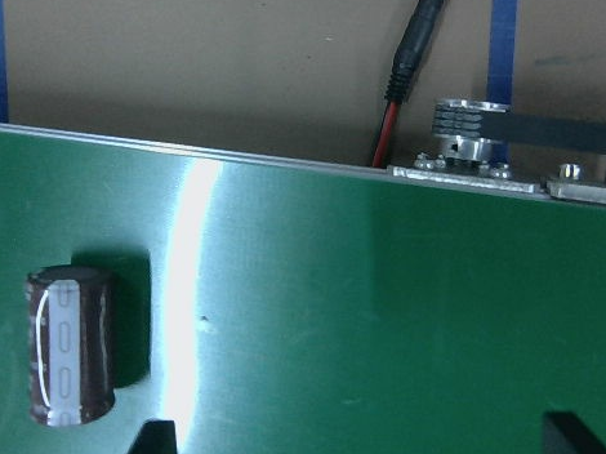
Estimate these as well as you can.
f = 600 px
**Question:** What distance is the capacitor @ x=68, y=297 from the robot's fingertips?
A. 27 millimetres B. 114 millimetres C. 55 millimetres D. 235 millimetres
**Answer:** B

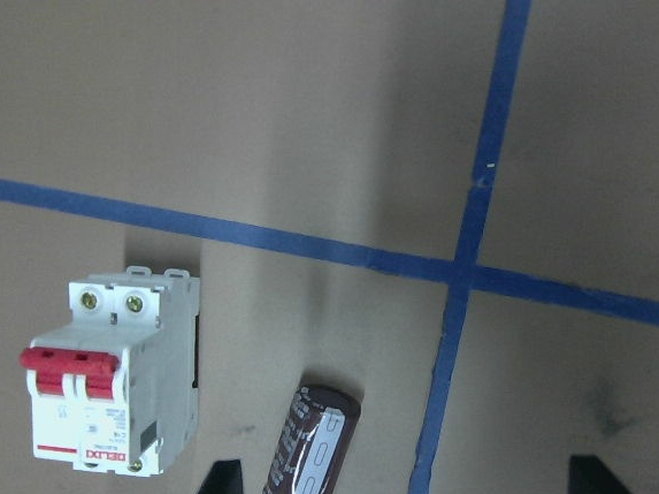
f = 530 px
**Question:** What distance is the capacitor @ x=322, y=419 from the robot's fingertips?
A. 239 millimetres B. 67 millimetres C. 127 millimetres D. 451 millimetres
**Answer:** B

